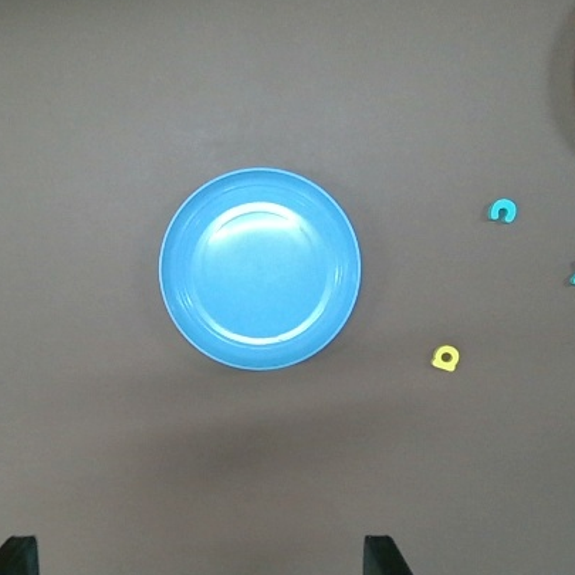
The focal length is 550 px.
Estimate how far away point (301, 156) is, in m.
0.542
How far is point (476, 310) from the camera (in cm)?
56.1
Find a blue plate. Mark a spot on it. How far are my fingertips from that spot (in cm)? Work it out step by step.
Where the fingertips would meet: at (202, 548), depth ≈ 16.4 cm
Blue plate: at (190, 298), depth ≈ 56.0 cm
Forward = object depth - fingertip depth = 56.0 - 16.4 = 39.6 cm
Right of the fingertips ≈ -3.7 cm
Down from the fingertips ≈ -10.4 cm
Total distance = sqrt(forward^2 + right^2 + down^2) = sqrt(39.6^2 + (-3.7)^2 + (-10.4)^2) = 41.1 cm
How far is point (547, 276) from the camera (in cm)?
55.3
